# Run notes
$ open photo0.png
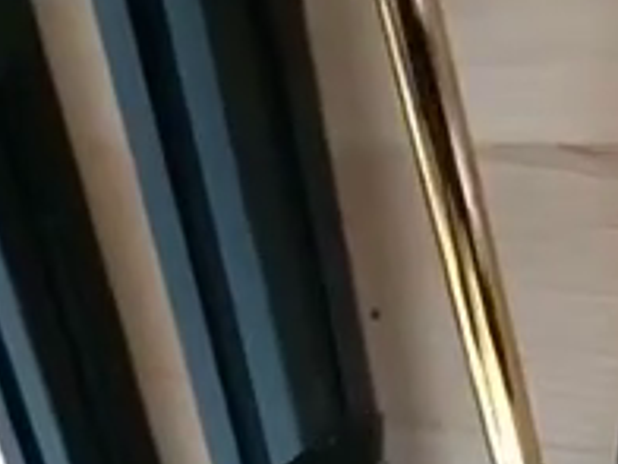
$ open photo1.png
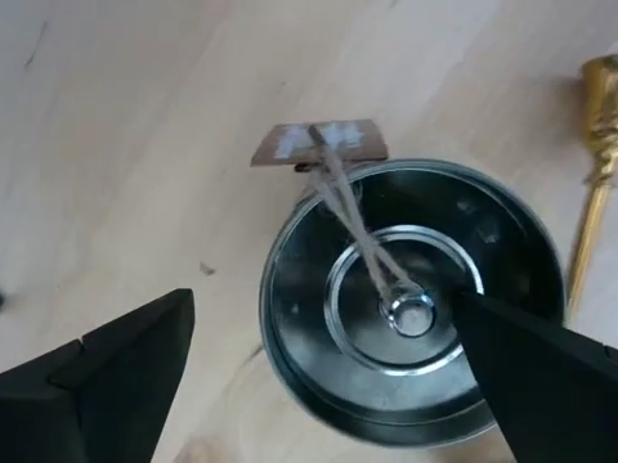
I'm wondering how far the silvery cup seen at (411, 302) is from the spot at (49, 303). They're about 18.1 cm apart.
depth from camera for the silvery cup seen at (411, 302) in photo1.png Roughly 11.4 cm from the viewpoint.
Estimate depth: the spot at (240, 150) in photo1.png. 18.6 cm.
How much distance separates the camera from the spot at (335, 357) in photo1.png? 12.5 cm, roughly.
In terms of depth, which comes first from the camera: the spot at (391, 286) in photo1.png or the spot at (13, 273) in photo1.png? The spot at (391, 286) in photo1.png is closest.
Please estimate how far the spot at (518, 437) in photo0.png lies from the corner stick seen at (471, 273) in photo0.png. About 2.0 cm.
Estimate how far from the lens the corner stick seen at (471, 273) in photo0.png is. Somewhere near 10.2 cm.
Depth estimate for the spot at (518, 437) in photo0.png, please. Roughly 10.9 cm.
